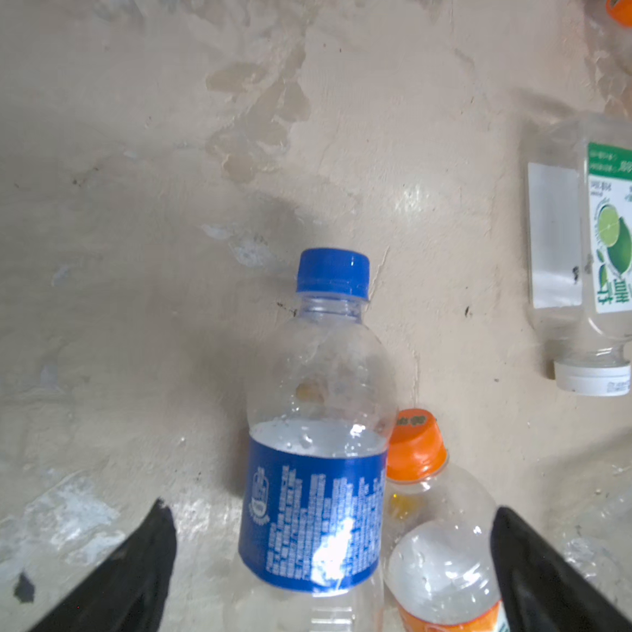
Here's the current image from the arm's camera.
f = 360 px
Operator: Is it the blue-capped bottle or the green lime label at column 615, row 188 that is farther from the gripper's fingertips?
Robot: the green lime label
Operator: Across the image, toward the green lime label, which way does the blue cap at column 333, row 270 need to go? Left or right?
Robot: right
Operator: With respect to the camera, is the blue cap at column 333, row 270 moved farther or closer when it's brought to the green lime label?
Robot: farther
